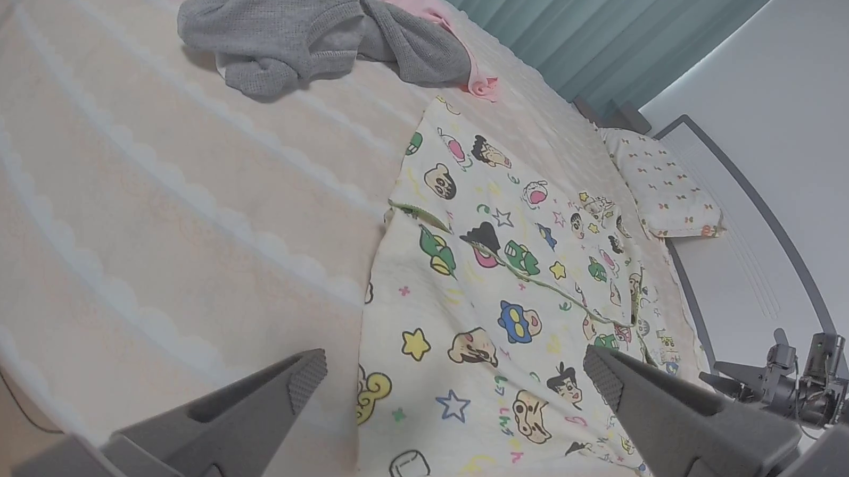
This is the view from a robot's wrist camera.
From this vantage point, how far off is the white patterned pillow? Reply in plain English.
By my estimate, the white patterned pillow is 87.7cm from the camera.
